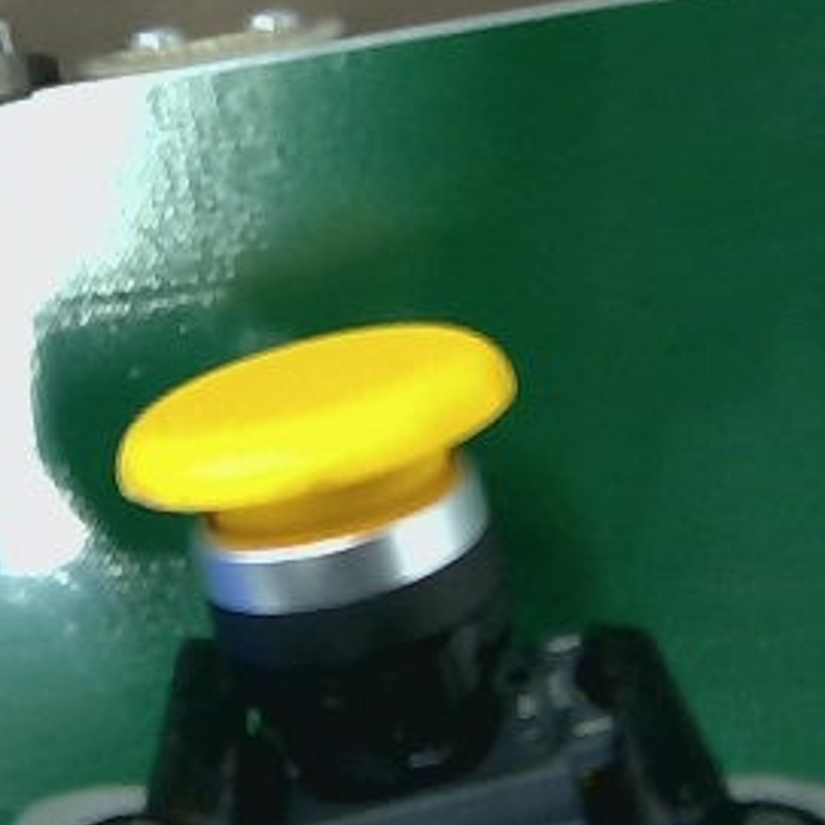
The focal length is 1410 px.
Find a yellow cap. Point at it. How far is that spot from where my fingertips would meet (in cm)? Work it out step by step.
Where the fingertips would meet: pixel (434, 716), depth ≈ 16.0 cm
Yellow cap: pixel (321, 424), depth ≈ 14.1 cm
Forward = object depth − fingertip depth = 14.1 − 16.0 = -1.9 cm
Right of the fingertips ≈ -1.3 cm
Down from the fingertips ≈ -3.6 cm
Total distance = √(forward² + right² + down²) = √((-1.9)² + (-1.3)² + (-3.6)²) = 4.3 cm
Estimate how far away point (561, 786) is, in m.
0.13
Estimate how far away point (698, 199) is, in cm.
17.6
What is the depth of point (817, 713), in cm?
18.2
